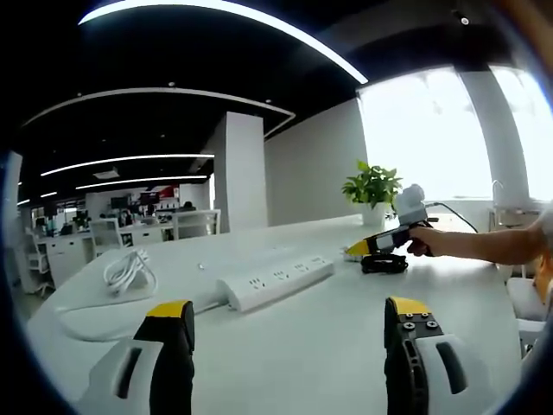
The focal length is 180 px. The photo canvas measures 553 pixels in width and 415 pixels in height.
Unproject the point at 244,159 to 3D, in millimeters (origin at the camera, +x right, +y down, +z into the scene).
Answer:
(-639, -920, 2808)

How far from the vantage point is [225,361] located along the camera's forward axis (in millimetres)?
123

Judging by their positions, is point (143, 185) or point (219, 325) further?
point (143, 185)

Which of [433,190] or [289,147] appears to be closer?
[433,190]

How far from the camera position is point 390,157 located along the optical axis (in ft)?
6.500

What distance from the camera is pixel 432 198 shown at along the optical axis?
1.597 m

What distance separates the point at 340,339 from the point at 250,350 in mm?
92

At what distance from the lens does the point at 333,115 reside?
2.522 meters

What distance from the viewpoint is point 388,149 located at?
1.979 metres

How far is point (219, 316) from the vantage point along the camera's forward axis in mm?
204

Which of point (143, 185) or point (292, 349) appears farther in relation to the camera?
point (143, 185)

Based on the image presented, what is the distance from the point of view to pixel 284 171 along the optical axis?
3477 millimetres

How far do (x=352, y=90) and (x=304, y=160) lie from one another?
1486 millimetres

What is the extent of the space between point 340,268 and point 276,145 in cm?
363.0

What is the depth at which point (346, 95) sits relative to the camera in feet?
7.418

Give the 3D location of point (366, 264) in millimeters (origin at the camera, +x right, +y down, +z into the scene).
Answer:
(159, 92, 321)

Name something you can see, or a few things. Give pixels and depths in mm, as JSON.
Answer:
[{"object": "tabletop", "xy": [328, 346], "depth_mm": 145}]

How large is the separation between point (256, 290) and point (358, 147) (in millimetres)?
2545
